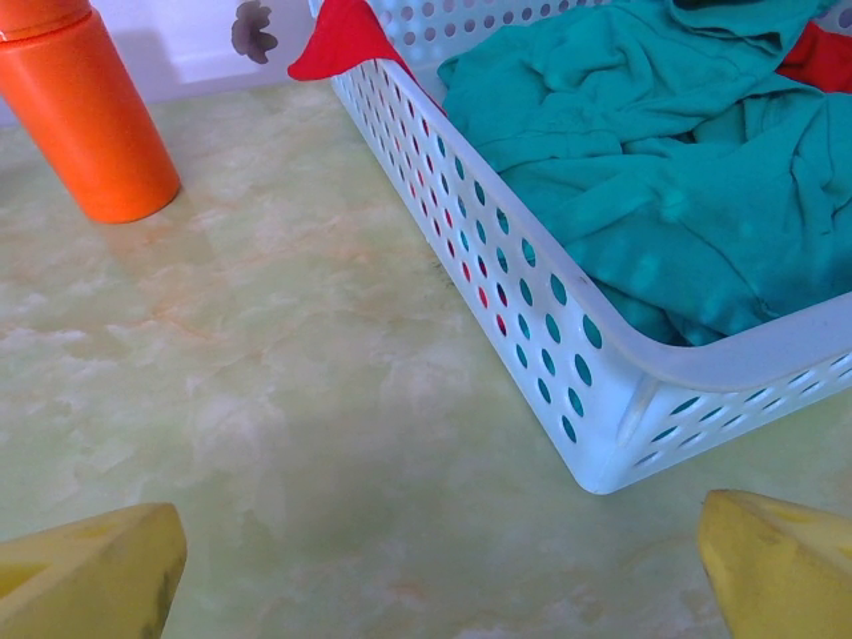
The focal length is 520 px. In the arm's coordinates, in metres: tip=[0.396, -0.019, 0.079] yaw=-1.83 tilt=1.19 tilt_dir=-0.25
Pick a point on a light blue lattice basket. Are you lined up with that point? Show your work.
Light blue lattice basket: pixel (559, 305)
Going straight down, the gripper lands at: (452, 620)
Offset right in the image ≈ 0.031 m
Offset up in the image ≈ 0.052 m
Image right, in the arm's axes = (cos(yaw), sin(yaw)) = (cos(-1.83), sin(-1.83)) = (-0.256, -0.967)
Image up, in the arm's axes = (-sin(yaw), cos(yaw)) = (0.967, -0.256)
Move = offset right × image right + offset up × image up = 0.031 × (-0.256, -0.967) + 0.052 × (0.967, -0.256) = (0.042, -0.043) m
New position = tip + move = (0.396, -0.019) + (0.042, -0.043) = (0.438, -0.062) m
Distance to move = √(0.042² + (-0.043)²) = 0.060 m
Lined up (within 0.02 m)? 0.060 ≥ 0.02, so no
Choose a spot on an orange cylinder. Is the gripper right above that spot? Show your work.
Orange cylinder: pixel (85, 113)
Going straight down, the gripper lands at: (452, 620)
Offset right in the image ≈ -0.151 m
Offset up in the image ≈ 0.187 m
Image right, in the arm's axes = (cos(yaw), sin(yaw)) = (cos(-1.83), sin(-1.83)) = (-0.256, -0.967)
Image up, in the arm's axes = (-sin(yaw), cos(yaw)) = (0.967, -0.256)
Move = offset right × image right + offset up × image up = -0.151 × (-0.256, -0.967) + 0.187 × (0.967, -0.256) = (0.219, 0.098) m
New position = tip + move = (0.396, -0.019) + (0.219, 0.098) = (0.615, 0.079) m
Distance to move = √(0.219² + 0.098²) = 0.240 m
Lined up (within 0.02 m)? 0.240 ≥ 0.02, so no
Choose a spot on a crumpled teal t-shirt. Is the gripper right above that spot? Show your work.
Crumpled teal t-shirt: pixel (666, 173)
Going straight down, the gripper lands at: (452, 620)
Offset right in the image ≈ 0.087 m
Offset up in the image ≈ 0.132 m
Image right, in the arm's axes = (cos(yaw), sin(yaw)) = (cos(-1.83), sin(-1.83)) = (-0.256, -0.967)
Image up, in the arm's axes = (-sin(yaw), cos(yaw)) = (0.967, -0.256)
Move = offset right × image right + offset up × image up = 0.087 × (-0.256, -0.967) + 0.132 × (0.967, -0.256) = (0.105, -0.118) m
New position = tip + move = (0.396, -0.019) + (0.105, -0.118) = (0.501, -0.137) m
Distance to move = √(0.105² + (-0.118)²) = 0.158 m
Lined up (within 0.02 m)? 0.158 ≥ 0.02, so no
